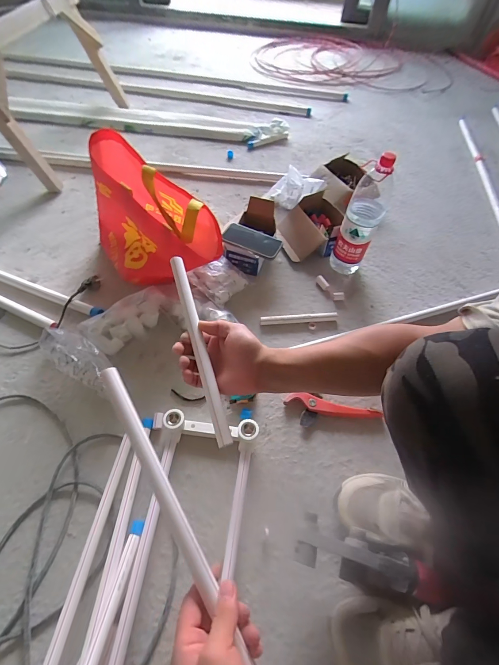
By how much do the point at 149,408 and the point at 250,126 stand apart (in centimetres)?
122.6

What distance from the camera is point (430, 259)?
95.8 centimetres

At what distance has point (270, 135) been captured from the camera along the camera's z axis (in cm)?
129.4

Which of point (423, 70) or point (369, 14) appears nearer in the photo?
point (423, 70)

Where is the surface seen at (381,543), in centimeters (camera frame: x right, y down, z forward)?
(21.9, 35.0, 51.7)

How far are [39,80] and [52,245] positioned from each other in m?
1.181

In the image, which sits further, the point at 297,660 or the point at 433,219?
the point at 433,219

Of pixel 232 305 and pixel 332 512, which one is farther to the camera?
pixel 232 305

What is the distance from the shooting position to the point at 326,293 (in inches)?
33.86

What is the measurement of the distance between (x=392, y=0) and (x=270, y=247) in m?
2.073

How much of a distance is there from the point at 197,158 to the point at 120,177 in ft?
1.711

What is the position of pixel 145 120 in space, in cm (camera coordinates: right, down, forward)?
(-43.4, -88.2, 129.9)

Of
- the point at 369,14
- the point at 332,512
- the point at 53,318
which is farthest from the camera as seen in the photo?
the point at 369,14

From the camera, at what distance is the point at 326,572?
0.533 metres

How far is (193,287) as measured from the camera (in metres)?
0.807

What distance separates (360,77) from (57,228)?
1.750 meters

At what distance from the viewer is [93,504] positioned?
579 mm

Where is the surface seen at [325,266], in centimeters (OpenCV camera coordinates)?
(22.2, -19.4, 91.3)

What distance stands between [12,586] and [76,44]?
215.0 cm

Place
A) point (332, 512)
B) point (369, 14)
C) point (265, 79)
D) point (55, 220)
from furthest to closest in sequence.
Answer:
point (369, 14) > point (265, 79) > point (55, 220) > point (332, 512)

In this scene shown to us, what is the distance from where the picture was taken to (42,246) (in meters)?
0.940

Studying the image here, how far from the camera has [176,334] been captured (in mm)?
755

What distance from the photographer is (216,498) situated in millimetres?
598
